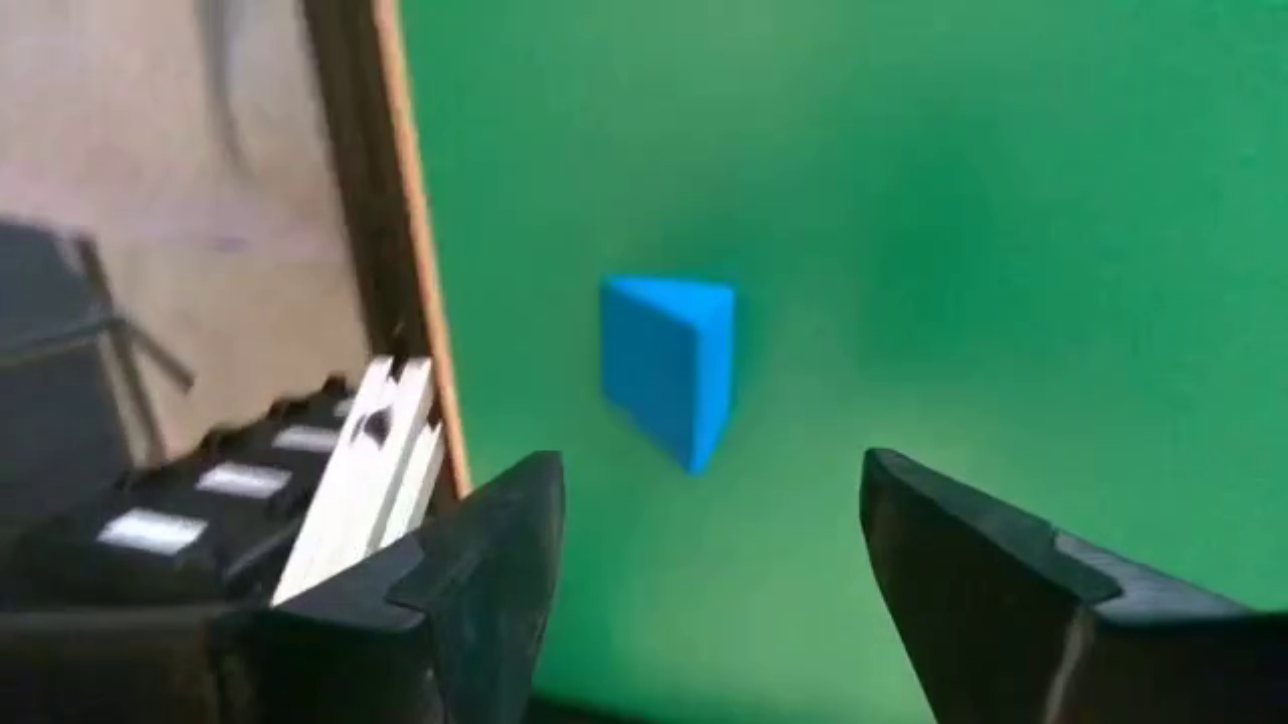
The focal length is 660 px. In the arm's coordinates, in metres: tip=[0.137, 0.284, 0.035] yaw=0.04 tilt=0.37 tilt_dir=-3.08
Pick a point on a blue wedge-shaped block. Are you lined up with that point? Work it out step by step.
Blue wedge-shaped block: at (669, 367)
Where the gripper would land: (769, 394)
Offset right in the image ≈ -0.017 m
Offset up in the image ≈ 0.010 m
Image right, in the arm's axes = (cos(yaw), sin(yaw)) = (cos(0.04), sin(0.04)) = (0.999, 0.040)
Image up, in the arm's axes = (-sin(yaw), cos(yaw)) = (-0.040, 0.999)
Move = offset right · image right + offset up · image up = -0.017 · (0.999, 0.040) + 0.010 · (-0.040, 0.999) = (-0.017, 0.009) m
Goal = tip + move = (0.137, 0.284) + (-0.017, 0.009) = (0.120, 0.293) m
Length of the move = √((-0.017)² + 0.009²) = 0.019 m
Lined up (within 0.02 m)? 0.019 < 0.02, so yes
